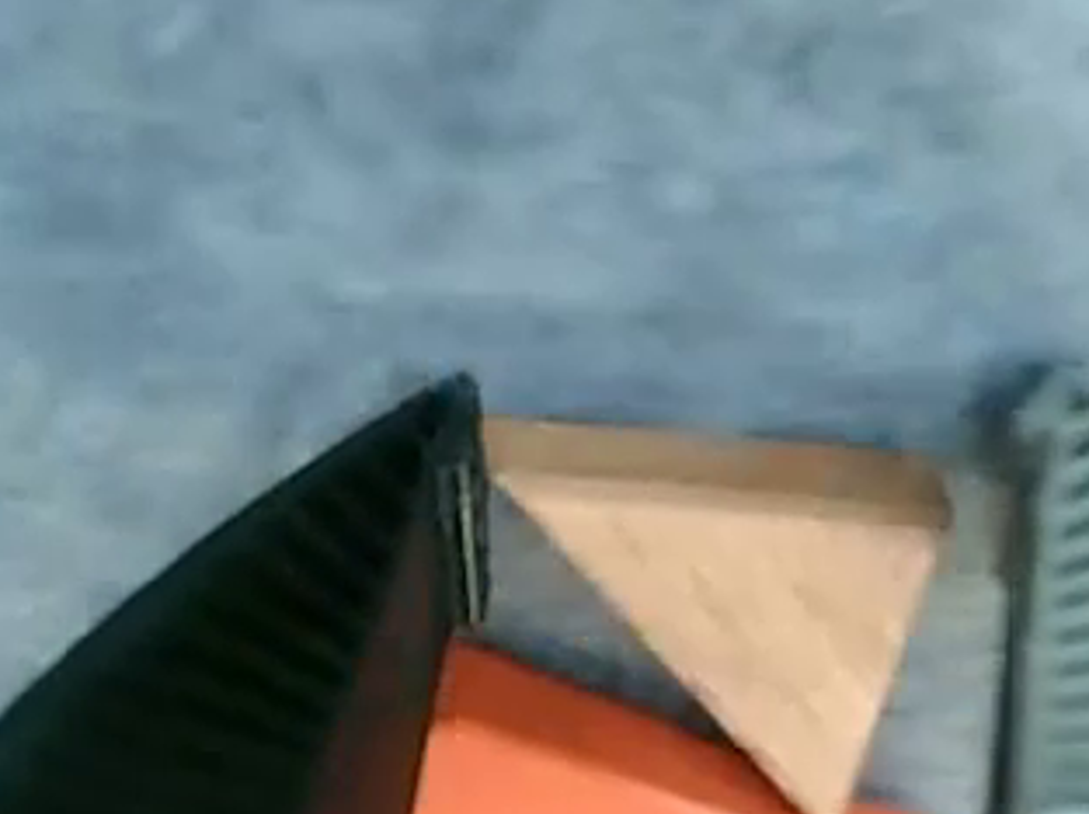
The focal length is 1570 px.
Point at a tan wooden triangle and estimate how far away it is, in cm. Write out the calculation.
Position in the image: (742, 589)
Edges: (646, 644), (860, 446)
Apparent span = sqrt((860 - 646)**2 + (644 - 446)**2) = 292 px
Actual span ~ 2.2 cm
Depth = focal length * actual span / apparent span = 1570 * 2.2 / 292 = 11.8 cm
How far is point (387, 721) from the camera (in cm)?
10.4
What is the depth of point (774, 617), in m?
0.12
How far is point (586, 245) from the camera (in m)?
0.11
